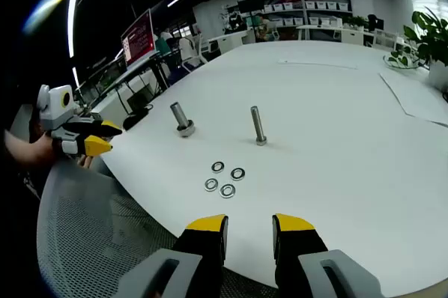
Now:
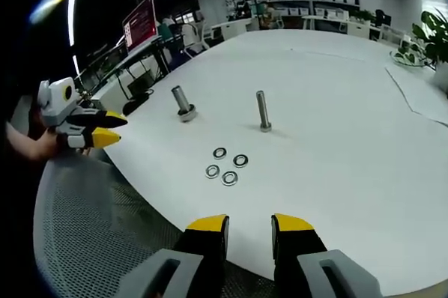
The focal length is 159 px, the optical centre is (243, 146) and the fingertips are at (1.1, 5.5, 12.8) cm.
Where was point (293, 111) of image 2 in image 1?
[287, 123]
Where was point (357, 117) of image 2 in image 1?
[351, 124]
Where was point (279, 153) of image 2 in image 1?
[274, 165]
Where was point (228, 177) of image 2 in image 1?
[226, 190]
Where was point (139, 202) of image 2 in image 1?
[139, 214]
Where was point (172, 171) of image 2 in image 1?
[172, 184]
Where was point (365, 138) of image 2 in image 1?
[359, 145]
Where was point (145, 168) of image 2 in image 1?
[145, 181]
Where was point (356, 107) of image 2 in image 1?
[350, 115]
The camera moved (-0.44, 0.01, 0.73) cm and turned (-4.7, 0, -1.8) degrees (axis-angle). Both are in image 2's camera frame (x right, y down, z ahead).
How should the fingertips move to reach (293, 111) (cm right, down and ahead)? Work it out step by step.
Match in image 1: (287, 123)
Lens distortion: small
With the camera's turn undone = (287, 123) rotated by (4.7, 0, 1.8) degrees = (289, 111)
Parallax in x = 289 - 293 = -4 px, too small to triangulate
Depth by eye ~ 24.2 cm
Right of the camera ~ 7.9 cm
Down from the camera ~ -5.7 cm
From the fingertips = (right, down, depth) - fingertips = (7.9, -5.7, 24.2) - (1.1, 5.5, 12.8) = (6.8, -11.2, 11.4) cm
Between the fingers? no
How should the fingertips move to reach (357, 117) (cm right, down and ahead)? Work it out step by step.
Match in image 1: (351, 124)
Lens distortion: too large to triangulate
Depth by eye ~ 20.4 cm
Right of the camera ~ 18.3 cm
Down from the camera ~ -4.8 cm
From the fingertips = (right, down, depth) - fingertips = (18.3, -4.8, 20.4) - (1.1, 5.5, 12.8) = (17.2, -10.3, 7.6) cm
Between the fingers? no
